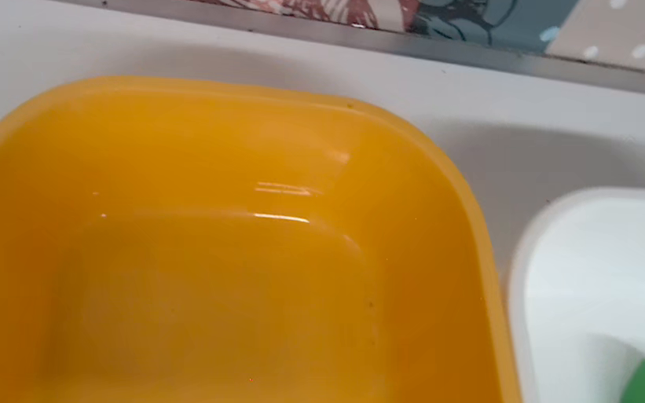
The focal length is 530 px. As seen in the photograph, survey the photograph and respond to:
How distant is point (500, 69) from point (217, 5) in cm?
16.8

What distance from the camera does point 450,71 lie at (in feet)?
0.987

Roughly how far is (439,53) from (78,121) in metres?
0.221

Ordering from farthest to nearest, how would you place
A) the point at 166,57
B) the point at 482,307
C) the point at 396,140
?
the point at 166,57 > the point at 396,140 > the point at 482,307

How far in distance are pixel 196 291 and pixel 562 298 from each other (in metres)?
0.159

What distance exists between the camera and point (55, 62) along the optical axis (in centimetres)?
23.9

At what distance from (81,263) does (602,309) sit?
0.225 m

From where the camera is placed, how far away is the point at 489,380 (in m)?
0.160

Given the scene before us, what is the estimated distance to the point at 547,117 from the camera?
0.995 ft

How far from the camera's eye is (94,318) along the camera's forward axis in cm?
19.1

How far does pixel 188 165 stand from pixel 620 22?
27.4cm

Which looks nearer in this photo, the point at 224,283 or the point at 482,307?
the point at 482,307

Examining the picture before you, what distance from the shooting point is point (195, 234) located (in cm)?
21.5

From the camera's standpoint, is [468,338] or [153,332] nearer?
[468,338]

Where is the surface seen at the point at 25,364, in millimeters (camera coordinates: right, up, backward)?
(-105, -54, -172)

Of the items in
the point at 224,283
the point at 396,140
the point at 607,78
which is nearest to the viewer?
the point at 396,140

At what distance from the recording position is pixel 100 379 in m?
0.183

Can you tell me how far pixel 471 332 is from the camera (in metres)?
0.169

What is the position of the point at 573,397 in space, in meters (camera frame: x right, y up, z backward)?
(0.103, -0.077, -0.230)

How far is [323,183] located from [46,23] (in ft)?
0.507

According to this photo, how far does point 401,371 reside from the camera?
0.676 feet

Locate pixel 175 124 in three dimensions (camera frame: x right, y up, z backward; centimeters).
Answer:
(-5.2, 2.5, -18.3)

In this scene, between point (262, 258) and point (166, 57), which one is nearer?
point (262, 258)
